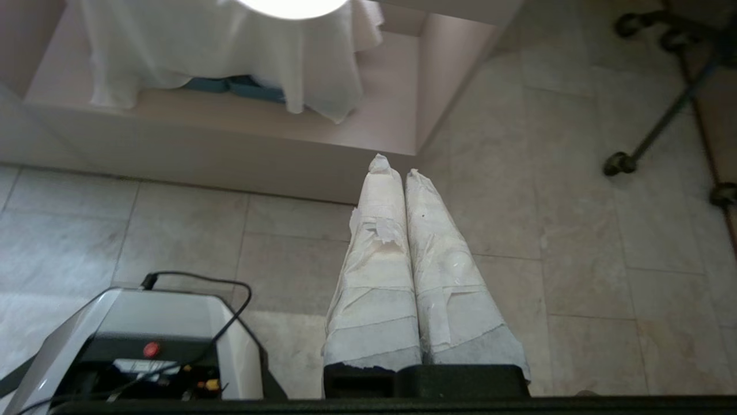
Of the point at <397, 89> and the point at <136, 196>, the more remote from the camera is the point at <136, 196>.
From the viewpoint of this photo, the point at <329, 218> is 47.2 inches away.
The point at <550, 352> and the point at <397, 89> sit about 38.2 inches from each other.
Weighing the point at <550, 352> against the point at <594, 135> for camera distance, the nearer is the point at <550, 352>.
